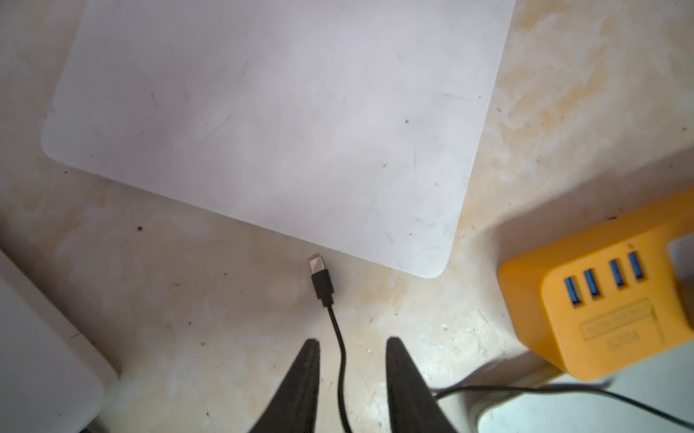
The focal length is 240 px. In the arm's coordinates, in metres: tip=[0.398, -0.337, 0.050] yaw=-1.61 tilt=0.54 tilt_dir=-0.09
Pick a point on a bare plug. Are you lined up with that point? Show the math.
Bare plug: at (320, 275)
Going straight down, the gripper lands at: (347, 316)
Error right in the picture ≈ -0.014 m
Error up in the picture ≈ 0.022 m
Picture right, in the arm's axes = (cos(yaw), sin(yaw)) = (cos(-1.61), sin(-1.61)) = (-0.039, -0.999)
Picture up, in the arm's axes = (-sin(yaw), cos(yaw)) = (0.999, -0.039)
Move = error right × picture right + error up × picture up = -0.014 × (-0.039, -0.999) + 0.022 × (0.999, -0.039) = (0.023, 0.013) m
Target = tip + move = (0.398, -0.337) + (0.023, 0.013) = (0.421, -0.324) m
Length of the move = √(0.023² + 0.013²) = 0.026 m
Lined up (within 0.02 m)? 0.026 ≥ 0.02, so no
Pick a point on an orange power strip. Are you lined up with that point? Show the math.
Orange power strip: at (601, 307)
Going straight down, the gripper lands at: (347, 316)
Error right in the picture ≈ 0.113 m
Error up in the picture ≈ 0.011 m
Picture right, in the arm's axes = (cos(yaw), sin(yaw)) = (cos(-1.61), sin(-1.61)) = (-0.039, -0.999)
Picture up, in the arm's axes = (-sin(yaw), cos(yaw)) = (0.999, -0.039)
Move = error right × picture right + error up × picture up = 0.113 × (-0.039, -0.999) + 0.011 × (0.999, -0.039) = (0.007, -0.113) m
Target = tip + move = (0.398, -0.337) + (0.007, -0.113) = (0.405, -0.450) m
Length of the move = √(0.007² + (-0.113)²) = 0.113 m
Lined up (within 0.02 m)? 0.113 ≥ 0.02, so no
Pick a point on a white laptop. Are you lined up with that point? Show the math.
White laptop: at (282, 131)
Going straight down, the gripper lands at: (347, 316)
Error right in the picture ≈ -0.034 m
Error up in the picture ≈ 0.092 m
Picture right, in the arm's axes = (cos(yaw), sin(yaw)) = (cos(-1.61), sin(-1.61)) = (-0.039, -0.999)
Picture up, in the arm's axes = (-sin(yaw), cos(yaw)) = (0.999, -0.039)
Move = error right × picture right + error up × picture up = -0.034 × (-0.039, -0.999) + 0.092 × (0.999, -0.039) = (0.093, 0.030) m
Target = tip + move = (0.398, -0.337) + (0.093, 0.030) = (0.491, -0.307) m
Length of the move = √(0.093² + 0.030²) = 0.098 m
Lined up (within 0.02 m)? 0.098 ≥ 0.02, so no
